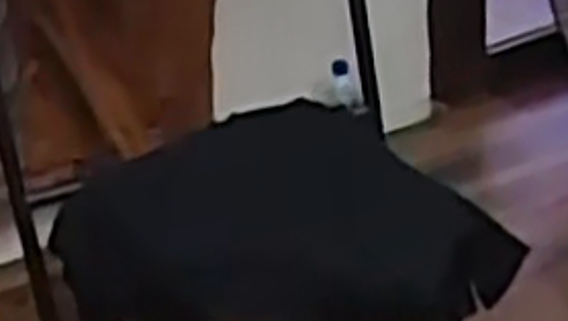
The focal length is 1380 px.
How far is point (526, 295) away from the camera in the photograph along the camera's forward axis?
2.209 metres

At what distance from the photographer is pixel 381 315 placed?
179.1 centimetres

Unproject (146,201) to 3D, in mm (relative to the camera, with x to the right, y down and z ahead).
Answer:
(-161, 48, 1616)

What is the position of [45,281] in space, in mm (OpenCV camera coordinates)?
(-387, 196, 2252)

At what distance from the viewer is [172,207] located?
63.45 inches

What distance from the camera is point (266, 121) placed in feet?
5.606

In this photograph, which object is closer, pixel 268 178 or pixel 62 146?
pixel 268 178

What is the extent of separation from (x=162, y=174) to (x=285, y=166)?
0.486 feet

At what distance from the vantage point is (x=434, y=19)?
2771 mm

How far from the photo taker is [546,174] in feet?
9.312

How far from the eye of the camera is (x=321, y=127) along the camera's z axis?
1728mm

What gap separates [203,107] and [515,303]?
65.0 cm

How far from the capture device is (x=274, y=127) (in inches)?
66.96

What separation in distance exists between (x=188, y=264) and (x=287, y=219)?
130 mm

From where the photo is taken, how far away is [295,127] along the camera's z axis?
1710 mm

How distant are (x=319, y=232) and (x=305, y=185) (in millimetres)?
60

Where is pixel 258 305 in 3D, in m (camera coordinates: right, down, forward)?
(-0.031, 0.179, 1.702)

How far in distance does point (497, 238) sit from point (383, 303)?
17.0 cm

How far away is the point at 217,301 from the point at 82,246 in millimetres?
196

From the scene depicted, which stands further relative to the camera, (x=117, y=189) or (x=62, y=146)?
(x=62, y=146)
